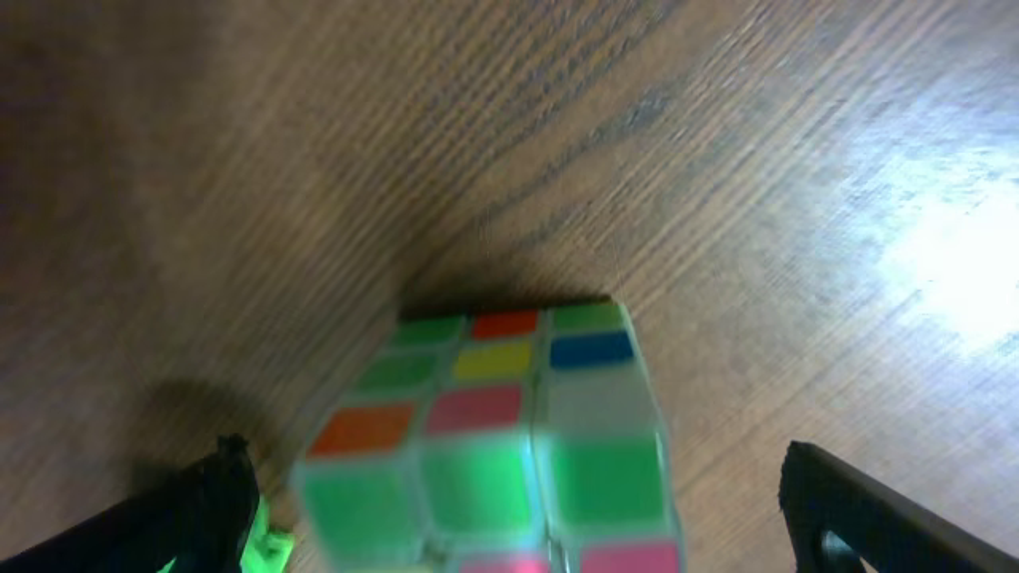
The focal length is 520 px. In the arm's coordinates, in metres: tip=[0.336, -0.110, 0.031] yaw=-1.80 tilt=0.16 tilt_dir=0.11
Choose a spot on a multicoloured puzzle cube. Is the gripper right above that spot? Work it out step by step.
Multicoloured puzzle cube: pixel (483, 468)
Spot straight below the gripper: (503, 474)
Error right in the image: about -0.002 m
Error up in the image: about 0.013 m
Image right, in the arm's axes = (cos(yaw), sin(yaw)) = (cos(-1.80), sin(-1.80)) = (-0.227, -0.974)
Image up, in the arm's axes = (-sin(yaw), cos(yaw)) = (0.974, -0.227)
Move = error right * image right + error up * image up = -0.002 * (-0.227, -0.974) + 0.013 * (0.974, -0.227) = (0.013, -0.001) m
Goal = tip + move = (0.336, -0.110) + (0.013, -0.001) = (0.349, -0.111) m
Length of the move = sqrt(0.013^2 + (-0.001)^2) = 0.013 m
Lined up (within 0.02 m)? 0.013 < 0.02, so yes
